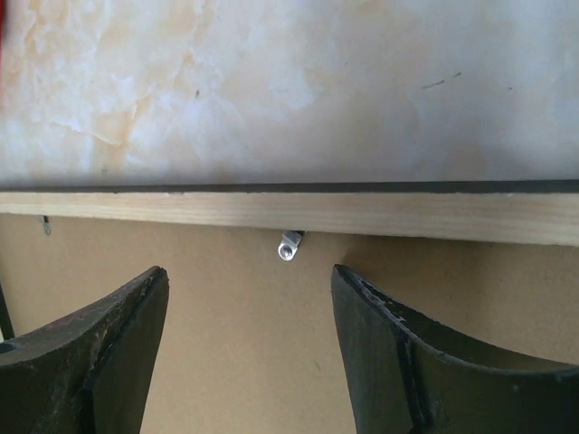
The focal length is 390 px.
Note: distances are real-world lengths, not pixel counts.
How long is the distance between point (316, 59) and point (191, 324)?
0.154 meters

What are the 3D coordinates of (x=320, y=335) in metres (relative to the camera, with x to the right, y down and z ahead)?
(0.014, 0.053, 0.177)

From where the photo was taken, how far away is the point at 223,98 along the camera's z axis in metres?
0.172

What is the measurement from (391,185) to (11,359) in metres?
0.122

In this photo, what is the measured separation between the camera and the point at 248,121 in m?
0.169

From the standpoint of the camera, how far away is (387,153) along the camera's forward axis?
0.144 metres

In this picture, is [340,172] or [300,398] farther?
[300,398]

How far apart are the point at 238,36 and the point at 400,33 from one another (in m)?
0.066

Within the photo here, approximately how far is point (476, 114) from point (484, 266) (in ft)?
0.162

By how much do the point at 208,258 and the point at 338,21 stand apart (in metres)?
0.123

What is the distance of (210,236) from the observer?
7.67 inches

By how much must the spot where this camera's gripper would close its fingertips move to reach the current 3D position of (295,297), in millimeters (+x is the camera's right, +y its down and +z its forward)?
(18, 15, 30)

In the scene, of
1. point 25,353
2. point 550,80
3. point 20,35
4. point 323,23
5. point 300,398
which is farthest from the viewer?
point 20,35

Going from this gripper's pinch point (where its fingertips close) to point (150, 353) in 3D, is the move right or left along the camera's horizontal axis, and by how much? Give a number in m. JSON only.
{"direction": "left", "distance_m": 0.028}

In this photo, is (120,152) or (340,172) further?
(120,152)

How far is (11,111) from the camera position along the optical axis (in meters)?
0.261

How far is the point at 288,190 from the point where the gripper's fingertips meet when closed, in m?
0.037

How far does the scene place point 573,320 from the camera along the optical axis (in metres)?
0.127

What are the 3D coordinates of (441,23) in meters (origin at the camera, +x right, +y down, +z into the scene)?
(0.047, -0.061, 0.126)

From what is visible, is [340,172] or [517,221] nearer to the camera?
[517,221]

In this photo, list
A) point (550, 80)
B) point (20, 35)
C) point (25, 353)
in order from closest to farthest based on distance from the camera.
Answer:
point (25, 353)
point (550, 80)
point (20, 35)

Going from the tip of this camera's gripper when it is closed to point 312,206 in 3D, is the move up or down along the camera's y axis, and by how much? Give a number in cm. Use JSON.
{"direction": "up", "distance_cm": 2.5}

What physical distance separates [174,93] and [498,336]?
169mm

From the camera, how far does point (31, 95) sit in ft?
0.802

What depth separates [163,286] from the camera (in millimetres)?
136

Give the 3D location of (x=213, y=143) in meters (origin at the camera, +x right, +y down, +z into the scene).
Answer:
(-0.036, -0.034, 0.181)

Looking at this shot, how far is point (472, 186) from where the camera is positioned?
0.129m
